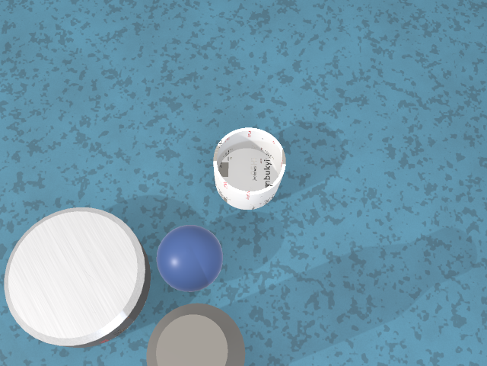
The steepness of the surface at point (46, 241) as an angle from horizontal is 0 degrees.
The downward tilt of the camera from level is 69 degrees.
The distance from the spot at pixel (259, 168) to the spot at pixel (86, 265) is 13.6 cm.
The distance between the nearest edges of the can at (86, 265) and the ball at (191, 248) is 0.7 cm.
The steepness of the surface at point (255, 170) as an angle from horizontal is 0 degrees.
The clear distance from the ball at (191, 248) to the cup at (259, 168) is 2.8 cm.
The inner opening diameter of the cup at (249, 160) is 4.4 cm.
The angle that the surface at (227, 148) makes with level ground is 89 degrees.
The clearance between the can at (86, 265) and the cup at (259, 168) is 6.4 cm.
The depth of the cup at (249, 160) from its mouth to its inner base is 2.8 cm.
